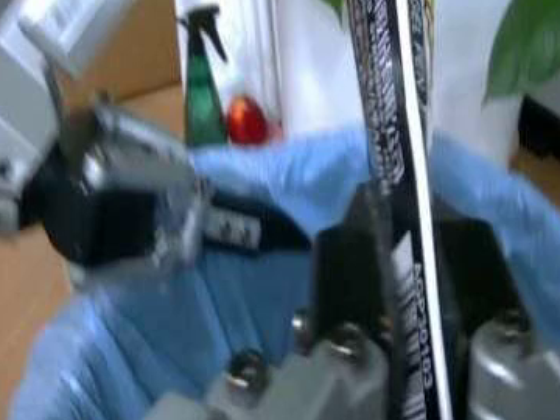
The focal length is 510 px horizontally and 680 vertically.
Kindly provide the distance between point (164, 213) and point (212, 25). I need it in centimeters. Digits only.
68.0
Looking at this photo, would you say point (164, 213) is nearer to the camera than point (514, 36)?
yes
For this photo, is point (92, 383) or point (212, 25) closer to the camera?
point (92, 383)
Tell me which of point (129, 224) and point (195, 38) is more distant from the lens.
point (195, 38)
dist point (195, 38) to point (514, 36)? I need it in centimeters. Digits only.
60.9
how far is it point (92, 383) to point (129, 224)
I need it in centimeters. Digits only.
5.5
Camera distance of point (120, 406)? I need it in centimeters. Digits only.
22.7
